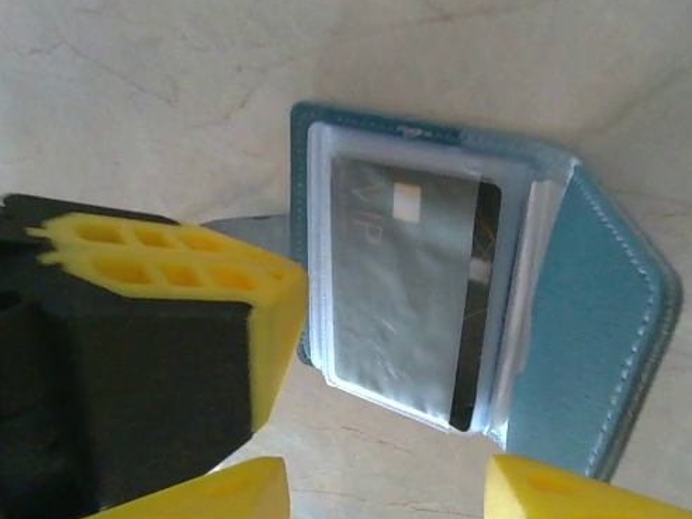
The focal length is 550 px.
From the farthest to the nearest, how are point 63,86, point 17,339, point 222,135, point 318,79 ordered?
point 63,86, point 222,135, point 318,79, point 17,339

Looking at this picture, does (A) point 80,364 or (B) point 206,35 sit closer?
(A) point 80,364

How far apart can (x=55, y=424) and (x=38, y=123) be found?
20.7cm

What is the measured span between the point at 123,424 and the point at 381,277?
0.311 feet

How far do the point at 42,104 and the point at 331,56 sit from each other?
15.9 centimetres

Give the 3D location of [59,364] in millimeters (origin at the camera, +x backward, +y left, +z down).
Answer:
(-98, 50, 18)

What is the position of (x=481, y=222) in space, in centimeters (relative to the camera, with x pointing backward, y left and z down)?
(-15.2, -3.8, -1.0)

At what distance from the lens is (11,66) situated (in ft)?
0.851

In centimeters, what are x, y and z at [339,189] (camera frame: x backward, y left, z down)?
(-17.6, 0.2, -2.2)

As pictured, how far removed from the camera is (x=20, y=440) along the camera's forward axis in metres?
0.100

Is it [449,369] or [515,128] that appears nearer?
[515,128]

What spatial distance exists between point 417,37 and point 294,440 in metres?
0.184

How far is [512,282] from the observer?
0.504ft

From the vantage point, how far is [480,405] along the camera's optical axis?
0.175 metres

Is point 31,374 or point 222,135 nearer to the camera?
point 31,374

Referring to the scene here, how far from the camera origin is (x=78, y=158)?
0.260 meters

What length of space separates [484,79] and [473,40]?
1.1cm

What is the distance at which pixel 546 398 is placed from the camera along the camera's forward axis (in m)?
0.144

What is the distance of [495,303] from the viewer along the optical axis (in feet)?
0.521

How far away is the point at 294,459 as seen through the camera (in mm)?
263

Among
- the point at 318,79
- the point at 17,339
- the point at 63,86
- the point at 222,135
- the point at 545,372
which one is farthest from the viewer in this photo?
the point at 63,86

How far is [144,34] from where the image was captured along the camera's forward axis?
0.685 feet

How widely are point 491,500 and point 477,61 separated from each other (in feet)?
0.366
